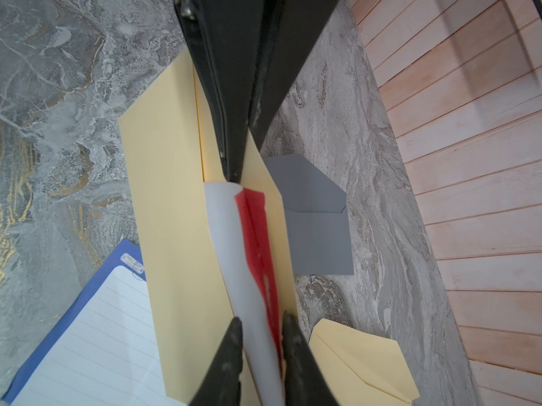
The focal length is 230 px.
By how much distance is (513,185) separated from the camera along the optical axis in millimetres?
435

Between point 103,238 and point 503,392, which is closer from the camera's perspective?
point 103,238

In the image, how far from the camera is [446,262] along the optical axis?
521 mm

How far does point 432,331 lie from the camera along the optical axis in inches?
17.47

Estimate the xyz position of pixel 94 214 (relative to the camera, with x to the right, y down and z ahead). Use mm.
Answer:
(-169, 10, 213)

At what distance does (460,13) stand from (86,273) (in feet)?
2.452

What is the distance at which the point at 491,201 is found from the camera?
459mm

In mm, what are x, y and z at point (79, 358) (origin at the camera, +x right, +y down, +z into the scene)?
(-158, 120, 184)

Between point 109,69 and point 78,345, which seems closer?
point 78,345

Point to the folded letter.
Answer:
(224,246)

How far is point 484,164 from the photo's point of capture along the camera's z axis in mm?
463

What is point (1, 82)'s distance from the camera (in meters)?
0.200

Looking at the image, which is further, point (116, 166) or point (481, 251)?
point (481, 251)

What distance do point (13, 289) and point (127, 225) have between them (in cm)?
8.9

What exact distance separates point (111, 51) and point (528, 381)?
834 millimetres

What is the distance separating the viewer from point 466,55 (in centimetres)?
47.0

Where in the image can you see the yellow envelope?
(171,210)

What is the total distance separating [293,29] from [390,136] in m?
0.566

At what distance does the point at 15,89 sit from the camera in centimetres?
20.4
